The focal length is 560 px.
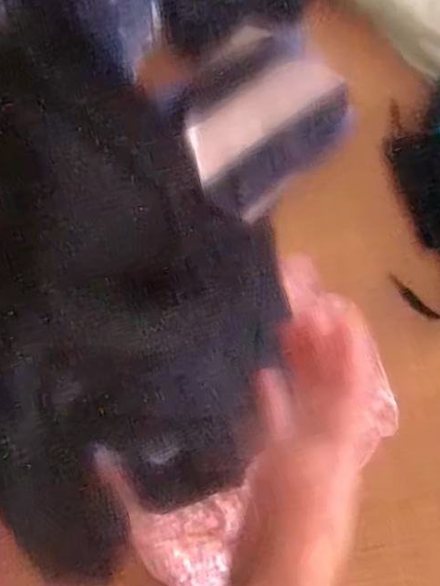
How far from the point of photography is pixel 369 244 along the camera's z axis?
75.8cm

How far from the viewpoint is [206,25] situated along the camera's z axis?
746 millimetres

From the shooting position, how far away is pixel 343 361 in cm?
27.7

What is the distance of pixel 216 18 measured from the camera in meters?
0.755

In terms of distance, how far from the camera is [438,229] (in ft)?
2.445

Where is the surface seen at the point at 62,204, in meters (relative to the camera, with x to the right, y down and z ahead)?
(-0.155, -0.086, 0.535)

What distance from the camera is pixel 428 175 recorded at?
29.35 inches

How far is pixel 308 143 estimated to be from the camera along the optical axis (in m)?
0.673

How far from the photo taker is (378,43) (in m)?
0.774

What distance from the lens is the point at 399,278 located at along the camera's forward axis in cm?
75.1
